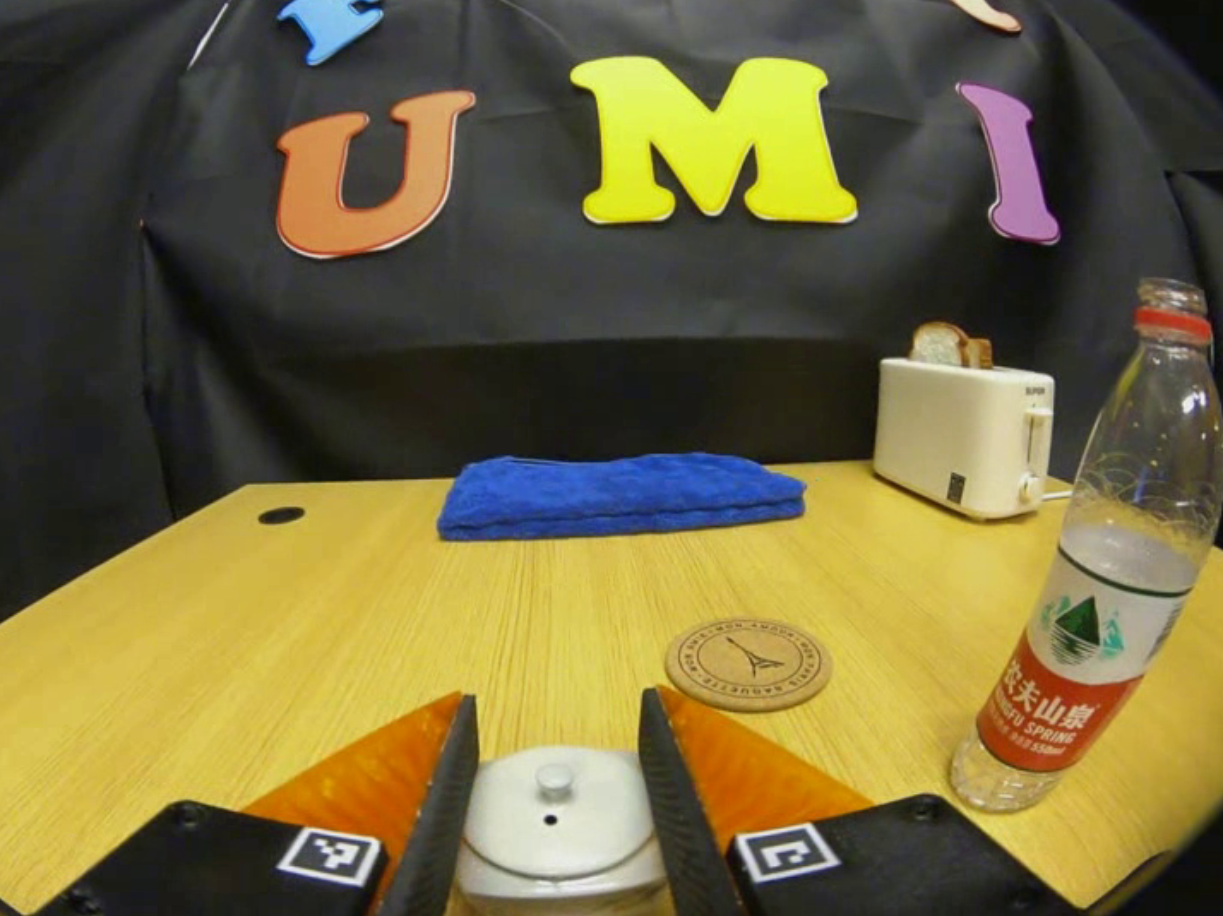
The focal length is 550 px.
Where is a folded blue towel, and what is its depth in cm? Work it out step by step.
Pixel: (619, 493)
Edge pixels: (443, 501), (804, 490)
Apparent size = sqrt((804 - 443)**2 + (501 - 490)**2) = 361 px
Physical size ~ 32.6 cm
Distance from the camera = focal length * physical size / apparent size = 550 * 32.6 / 361 = 49.7 cm
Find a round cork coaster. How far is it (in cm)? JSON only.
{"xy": [749, 663], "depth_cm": 25.4}
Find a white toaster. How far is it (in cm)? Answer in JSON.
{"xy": [963, 434], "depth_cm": 39.0}
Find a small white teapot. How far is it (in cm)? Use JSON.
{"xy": [562, 841], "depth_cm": 7.9}
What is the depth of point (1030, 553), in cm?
31.9
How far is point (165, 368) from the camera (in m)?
0.656
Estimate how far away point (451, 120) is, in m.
0.575
